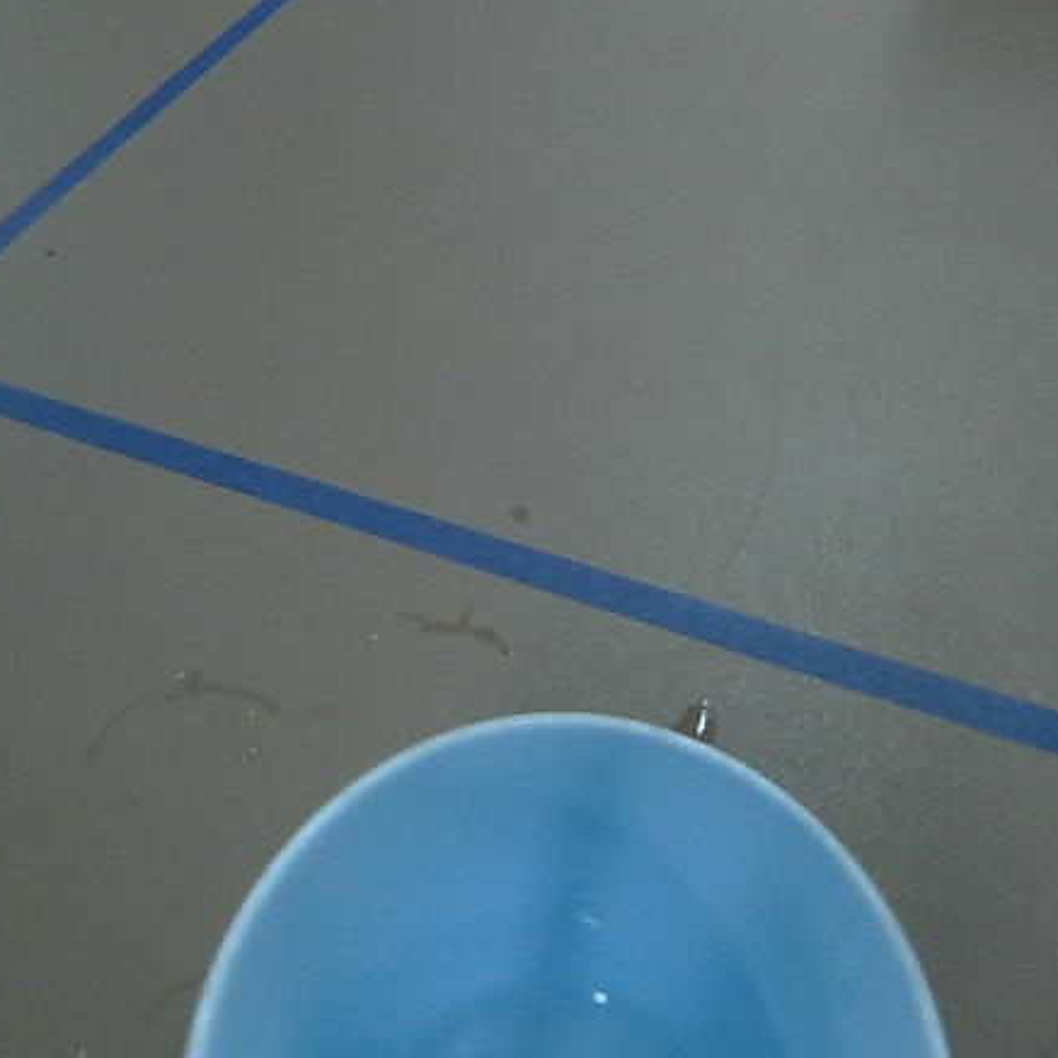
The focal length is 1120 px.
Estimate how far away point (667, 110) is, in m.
0.380
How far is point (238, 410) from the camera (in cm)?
29.2
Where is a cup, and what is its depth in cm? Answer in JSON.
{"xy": [541, 887], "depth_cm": 16.6}
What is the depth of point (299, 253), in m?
0.335
